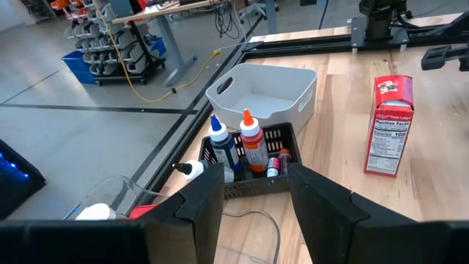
Q1. Once the picture is rotated 180 degrees, which would have the larger top-origin y pixel value, the blue-capped bottle at pixel (222, 141) or the white cap at pixel (98, 212)?
A1. The blue-capped bottle

Q2. If a cloth is pulled across the picture starting from the right edge, which gets covered first: the blue-capped bottle at pixel (222, 141) or the white cap at pixel (98, 212)?
A2. The blue-capped bottle

Q3. Which way, left or right, would the white cap at pixel (98, 212) travel in the picture if someone kicked it straight at the orange-capped bottle at pixel (253, 139)?
A3. Right

